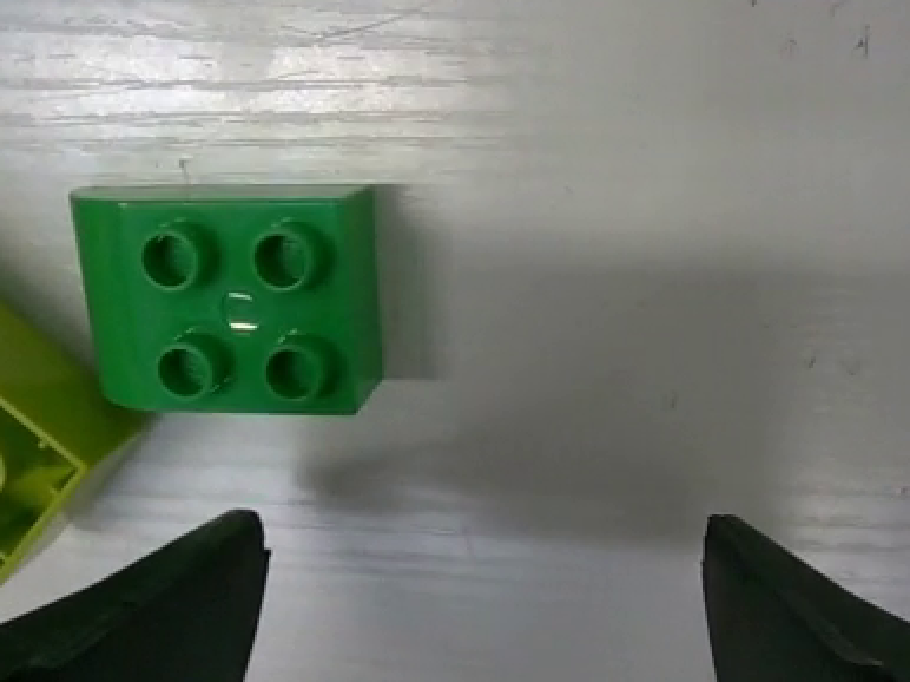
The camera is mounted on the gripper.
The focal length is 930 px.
Measured from the fingertips, the dark green lego is 2.1in away.
